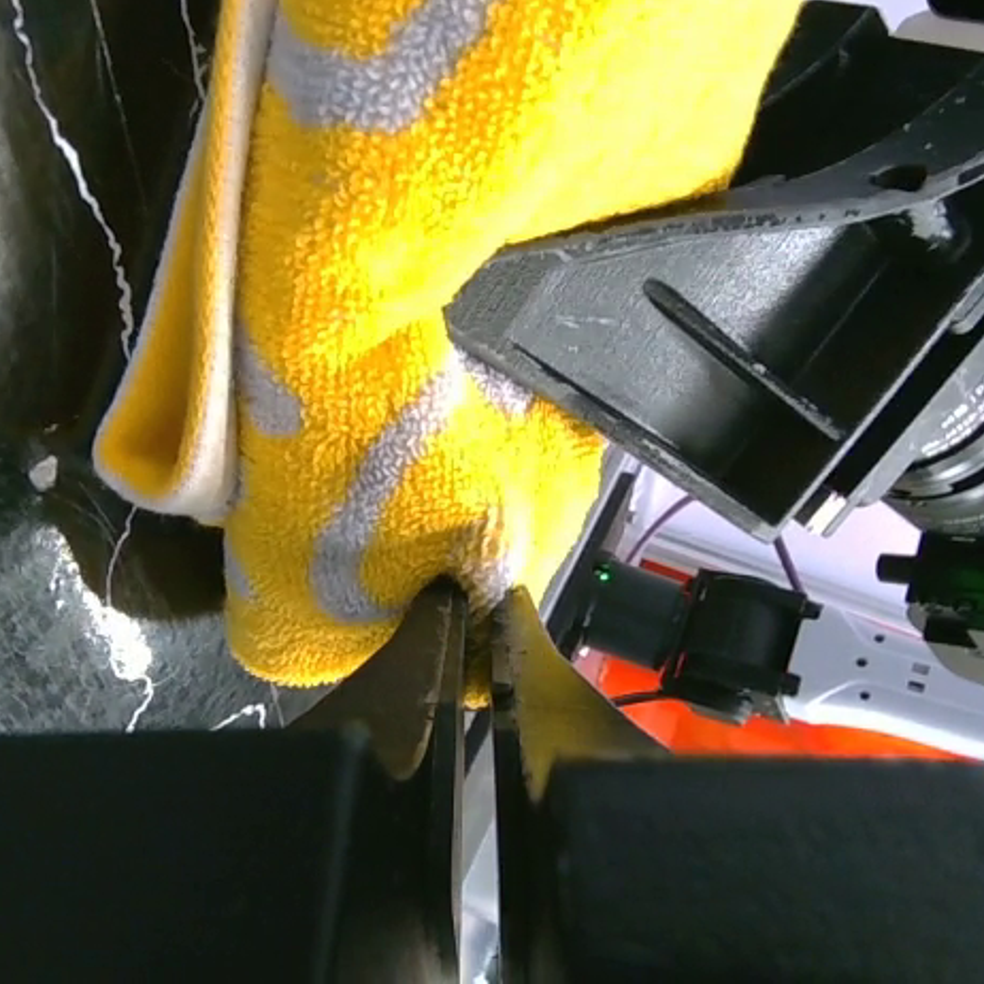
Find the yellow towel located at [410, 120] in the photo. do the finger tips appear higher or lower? lower
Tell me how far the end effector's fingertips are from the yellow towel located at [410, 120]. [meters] 0.082 meters
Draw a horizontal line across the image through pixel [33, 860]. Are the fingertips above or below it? above
